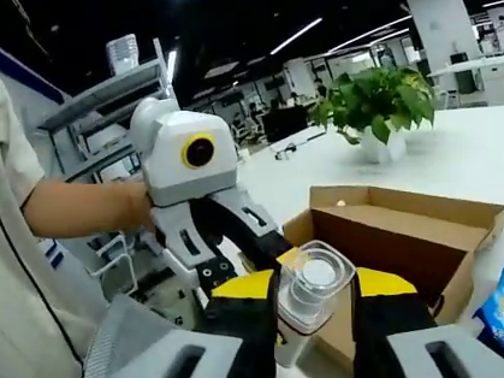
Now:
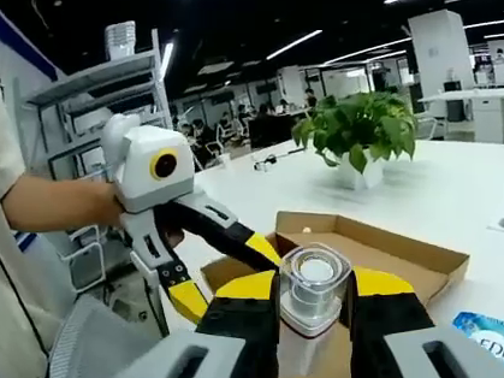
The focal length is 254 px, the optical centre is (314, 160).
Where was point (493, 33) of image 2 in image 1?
[492, 0]
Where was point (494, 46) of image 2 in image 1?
[495, 14]
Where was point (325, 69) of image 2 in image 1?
[330, 57]
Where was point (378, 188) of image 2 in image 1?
[402, 159]
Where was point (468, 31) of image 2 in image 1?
[467, 2]
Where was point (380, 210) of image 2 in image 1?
[409, 178]
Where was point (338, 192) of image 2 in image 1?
[364, 167]
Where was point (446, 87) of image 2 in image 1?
[453, 59]
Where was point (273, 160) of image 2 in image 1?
[293, 148]
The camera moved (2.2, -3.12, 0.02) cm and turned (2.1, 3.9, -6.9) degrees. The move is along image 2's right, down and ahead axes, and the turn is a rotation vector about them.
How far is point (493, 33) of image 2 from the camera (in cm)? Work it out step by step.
Match in image 1: (492, 0)
Lens distortion: too large to triangulate
Depth by eye ≈ 451.6 cm
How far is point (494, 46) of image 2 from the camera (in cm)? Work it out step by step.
Match in image 1: (495, 14)
Lens distortion: too large to triangulate
Depth by eye ≈ 463.5 cm
